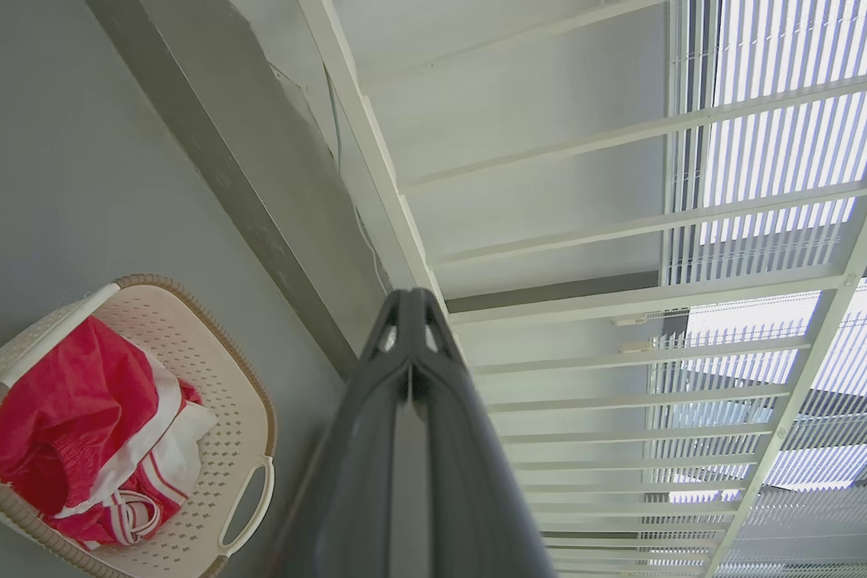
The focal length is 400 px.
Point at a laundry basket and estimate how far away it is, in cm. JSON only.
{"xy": [145, 307], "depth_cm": 40.7}
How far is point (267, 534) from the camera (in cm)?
62.9
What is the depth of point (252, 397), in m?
0.492
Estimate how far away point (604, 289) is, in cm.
112.6
